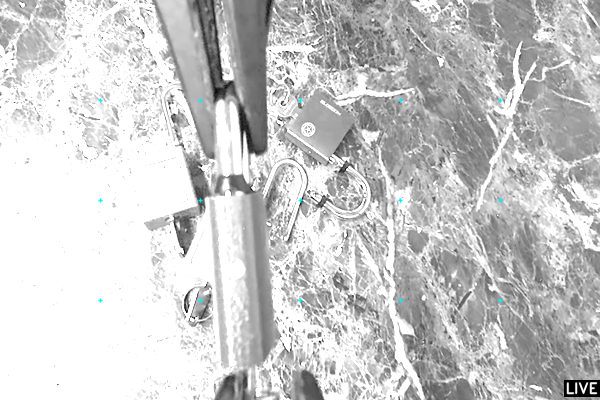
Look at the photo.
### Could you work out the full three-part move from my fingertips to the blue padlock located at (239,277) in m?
left 0.004 m, up 0.031 m, forward 0.004 m

